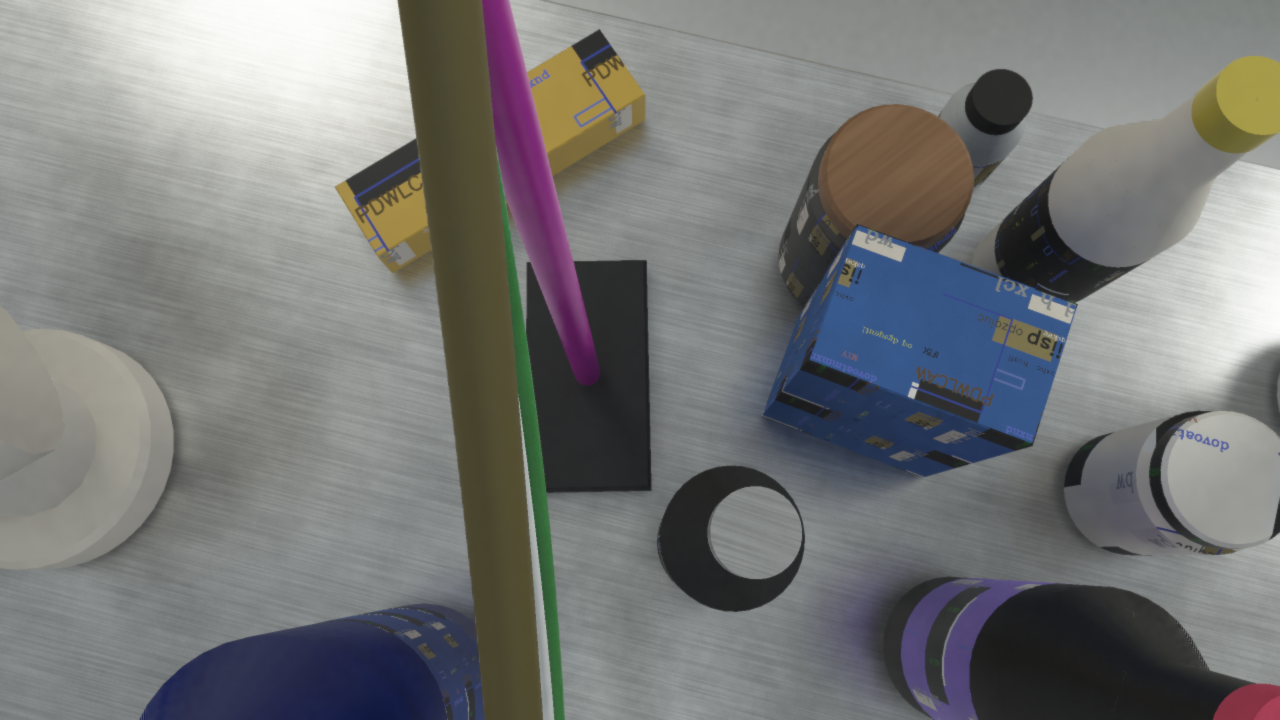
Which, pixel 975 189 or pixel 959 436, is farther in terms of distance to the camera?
pixel 975 189

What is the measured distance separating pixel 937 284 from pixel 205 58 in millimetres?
456

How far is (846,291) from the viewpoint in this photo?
16.52 inches

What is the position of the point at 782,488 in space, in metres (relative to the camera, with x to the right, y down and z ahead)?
(0.059, 0.053, 0.430)

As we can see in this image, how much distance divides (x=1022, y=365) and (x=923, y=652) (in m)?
0.15

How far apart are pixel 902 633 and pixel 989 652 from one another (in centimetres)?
13.2

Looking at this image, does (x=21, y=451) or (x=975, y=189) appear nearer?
(x=21, y=451)

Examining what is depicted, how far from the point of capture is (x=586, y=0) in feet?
4.73

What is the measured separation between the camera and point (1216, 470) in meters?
0.46

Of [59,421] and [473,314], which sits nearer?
[473,314]

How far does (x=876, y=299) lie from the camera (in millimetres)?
419

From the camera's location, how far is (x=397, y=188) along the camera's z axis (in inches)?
22.35

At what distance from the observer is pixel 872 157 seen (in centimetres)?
46.0

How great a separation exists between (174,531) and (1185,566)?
1.811ft

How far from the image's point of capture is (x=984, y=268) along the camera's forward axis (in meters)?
0.57

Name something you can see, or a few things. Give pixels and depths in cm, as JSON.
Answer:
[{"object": "jar", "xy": [877, 189], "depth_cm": 45.7}]

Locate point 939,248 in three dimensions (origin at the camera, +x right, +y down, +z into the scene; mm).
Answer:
(137, -51, 472)

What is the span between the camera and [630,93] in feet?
1.90
